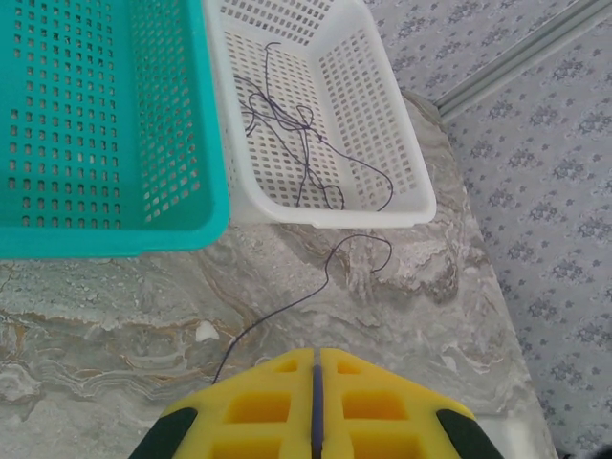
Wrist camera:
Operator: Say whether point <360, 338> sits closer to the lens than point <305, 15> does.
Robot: Yes
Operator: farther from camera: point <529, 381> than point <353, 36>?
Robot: Yes
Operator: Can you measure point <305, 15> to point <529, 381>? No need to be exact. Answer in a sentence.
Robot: distance from point <305, 15> to point <529, 381> is roughly 0.69 metres
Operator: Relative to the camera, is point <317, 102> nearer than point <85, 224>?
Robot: No
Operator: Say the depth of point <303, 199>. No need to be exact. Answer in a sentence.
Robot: From where the picture was taken, point <303, 199> is about 0.45 metres away.
